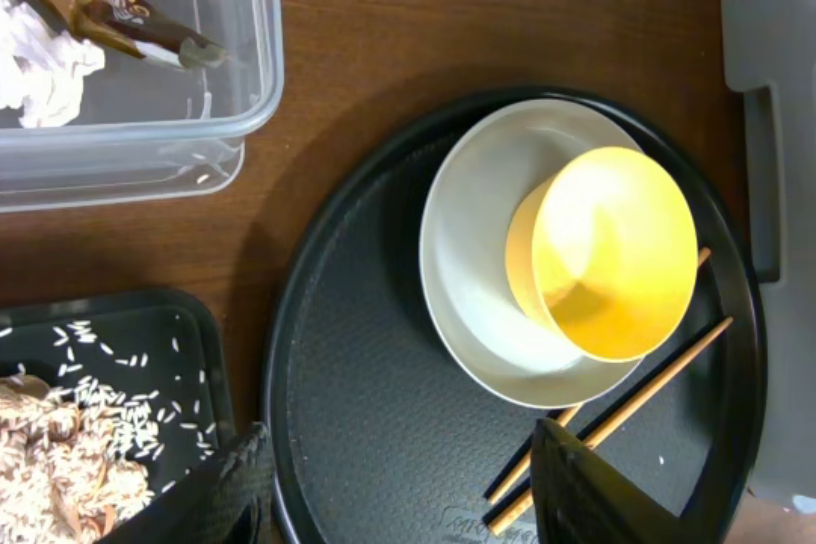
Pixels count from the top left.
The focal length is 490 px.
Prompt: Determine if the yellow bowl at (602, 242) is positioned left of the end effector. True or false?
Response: False.

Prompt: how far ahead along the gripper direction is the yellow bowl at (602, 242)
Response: About 23.2 centimetres, forward only.

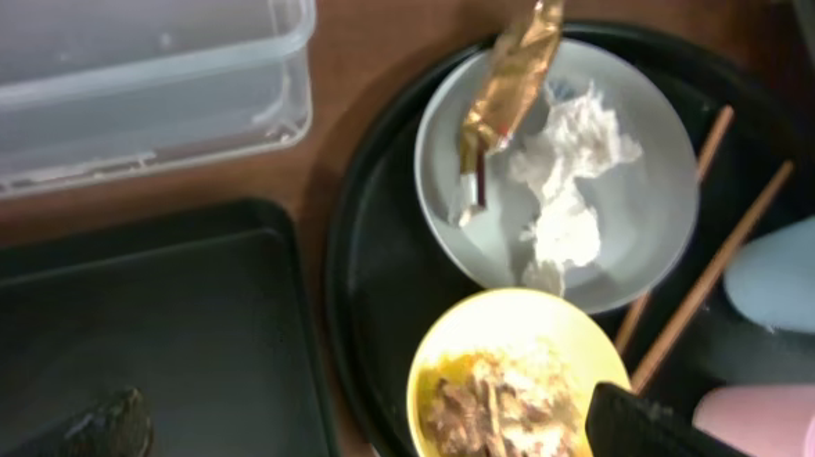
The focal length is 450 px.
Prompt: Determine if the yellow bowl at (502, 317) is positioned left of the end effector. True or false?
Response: False.

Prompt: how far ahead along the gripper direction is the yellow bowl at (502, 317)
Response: About 14.5 centimetres, forward only.

